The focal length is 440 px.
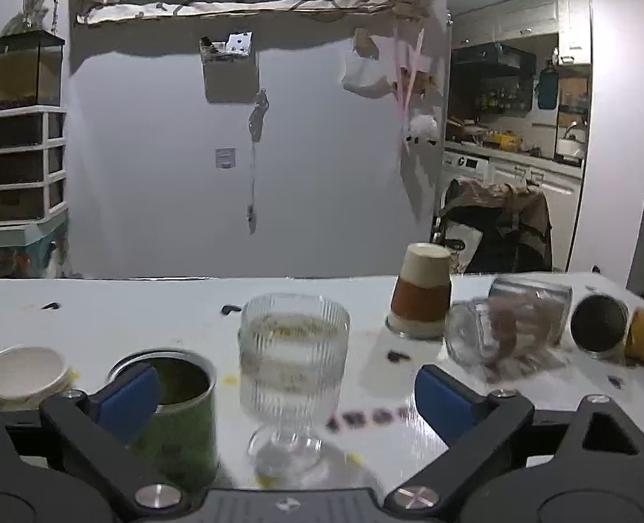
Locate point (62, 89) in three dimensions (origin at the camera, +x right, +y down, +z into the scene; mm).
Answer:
(-710, -488, 996)

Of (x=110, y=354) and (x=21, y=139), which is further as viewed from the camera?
(x=21, y=139)

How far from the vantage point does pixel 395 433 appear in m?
0.354

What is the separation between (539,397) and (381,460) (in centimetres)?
20.4

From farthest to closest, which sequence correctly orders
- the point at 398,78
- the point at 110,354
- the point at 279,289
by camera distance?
1. the point at 398,78
2. the point at 279,289
3. the point at 110,354

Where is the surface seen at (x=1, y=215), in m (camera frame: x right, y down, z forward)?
(-0.776, -0.117, 0.856)

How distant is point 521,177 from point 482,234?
130.9 centimetres

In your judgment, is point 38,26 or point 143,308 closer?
point 143,308

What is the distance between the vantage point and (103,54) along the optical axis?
0.994 meters

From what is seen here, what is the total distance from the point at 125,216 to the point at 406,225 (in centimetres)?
84.8

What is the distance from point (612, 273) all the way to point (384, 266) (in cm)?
121.7

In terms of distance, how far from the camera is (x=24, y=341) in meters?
0.420

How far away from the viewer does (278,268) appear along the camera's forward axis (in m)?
1.309

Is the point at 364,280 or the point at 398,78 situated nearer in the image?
the point at 364,280

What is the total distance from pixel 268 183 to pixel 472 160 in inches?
84.28

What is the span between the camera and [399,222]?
4.432 ft

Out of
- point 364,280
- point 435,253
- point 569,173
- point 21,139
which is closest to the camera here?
point 435,253

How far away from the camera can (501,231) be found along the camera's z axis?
4.576 ft

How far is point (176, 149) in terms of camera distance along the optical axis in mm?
1139

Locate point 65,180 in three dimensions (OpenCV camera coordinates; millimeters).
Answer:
(-726, -235, 1080)

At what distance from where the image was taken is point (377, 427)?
0.363 m

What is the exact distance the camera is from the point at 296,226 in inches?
50.50

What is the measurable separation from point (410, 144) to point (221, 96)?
22.39 inches
